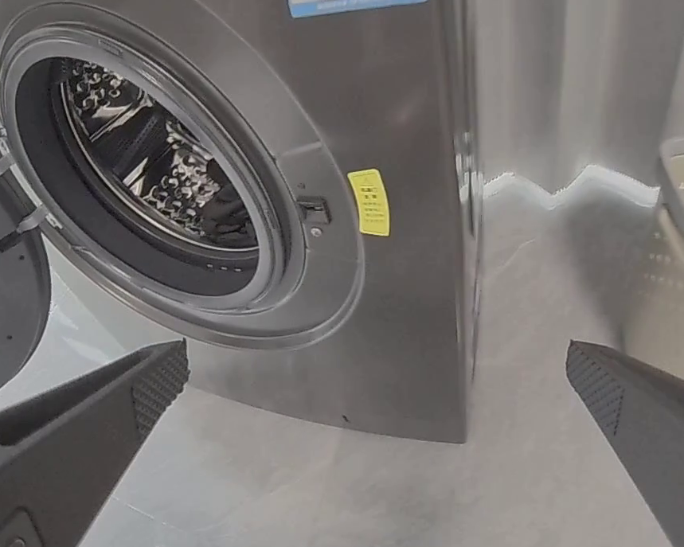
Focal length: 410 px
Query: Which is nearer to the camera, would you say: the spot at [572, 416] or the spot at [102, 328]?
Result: spot at [572, 416]
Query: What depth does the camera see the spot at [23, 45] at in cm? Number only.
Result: 24.3
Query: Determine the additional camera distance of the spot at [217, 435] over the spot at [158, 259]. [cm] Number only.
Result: 19.2
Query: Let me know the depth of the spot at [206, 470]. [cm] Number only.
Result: 64.6
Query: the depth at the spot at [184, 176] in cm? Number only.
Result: 67.6
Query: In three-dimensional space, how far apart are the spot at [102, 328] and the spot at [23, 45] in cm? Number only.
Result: 76.2
